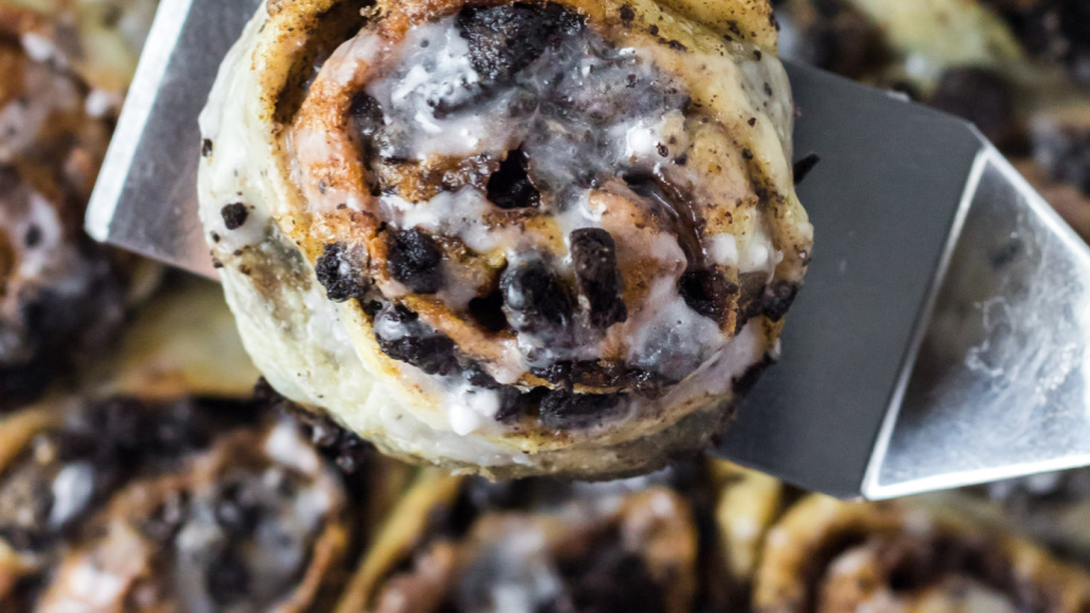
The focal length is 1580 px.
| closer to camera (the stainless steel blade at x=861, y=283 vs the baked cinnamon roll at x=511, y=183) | the baked cinnamon roll |
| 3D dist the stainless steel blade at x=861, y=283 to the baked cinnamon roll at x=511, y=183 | 2.7 in |
